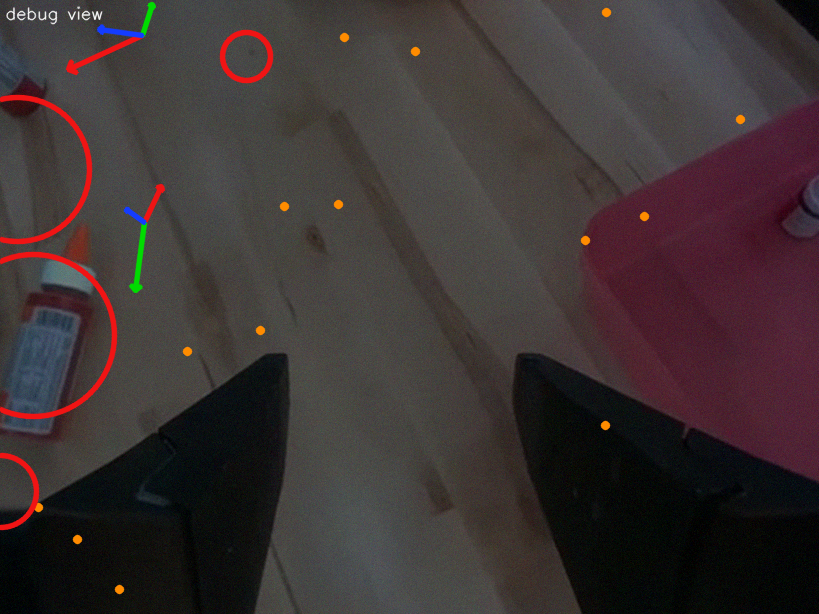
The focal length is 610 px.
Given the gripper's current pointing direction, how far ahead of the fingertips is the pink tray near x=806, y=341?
14.4 cm
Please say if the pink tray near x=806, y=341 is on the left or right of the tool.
right
